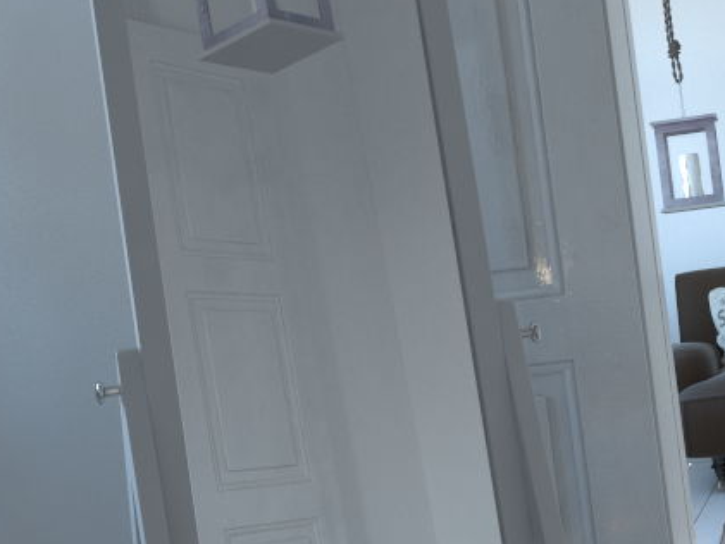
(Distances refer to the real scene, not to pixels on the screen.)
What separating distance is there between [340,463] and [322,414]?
7 centimetres

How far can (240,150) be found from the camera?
203 cm

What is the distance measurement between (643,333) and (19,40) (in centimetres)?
138

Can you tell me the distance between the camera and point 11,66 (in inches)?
122

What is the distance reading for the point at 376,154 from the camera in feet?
6.83

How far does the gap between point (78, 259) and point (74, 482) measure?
1.47 feet

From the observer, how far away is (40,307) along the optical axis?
3100 millimetres

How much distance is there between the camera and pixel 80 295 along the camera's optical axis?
10.1 feet

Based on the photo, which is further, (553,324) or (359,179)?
(553,324)

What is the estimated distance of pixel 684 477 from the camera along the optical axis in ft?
9.69

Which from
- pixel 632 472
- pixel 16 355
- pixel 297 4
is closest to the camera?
pixel 297 4

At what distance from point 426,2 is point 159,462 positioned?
0.73 m

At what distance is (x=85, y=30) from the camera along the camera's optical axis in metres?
3.05

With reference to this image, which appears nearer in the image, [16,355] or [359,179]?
[359,179]

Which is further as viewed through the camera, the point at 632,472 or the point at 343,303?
the point at 632,472

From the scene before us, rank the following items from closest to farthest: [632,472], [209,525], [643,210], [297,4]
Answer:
[209,525] < [297,4] < [632,472] < [643,210]

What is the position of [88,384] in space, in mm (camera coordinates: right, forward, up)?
(-546, 3073, -225)

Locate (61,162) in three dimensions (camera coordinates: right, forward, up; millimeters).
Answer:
(-601, 3077, 219)

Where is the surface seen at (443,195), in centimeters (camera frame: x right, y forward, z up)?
(11, 210, 11)

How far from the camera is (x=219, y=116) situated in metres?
2.03

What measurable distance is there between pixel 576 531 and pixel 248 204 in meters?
0.99

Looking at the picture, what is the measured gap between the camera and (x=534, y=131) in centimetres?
266

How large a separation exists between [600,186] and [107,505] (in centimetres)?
119
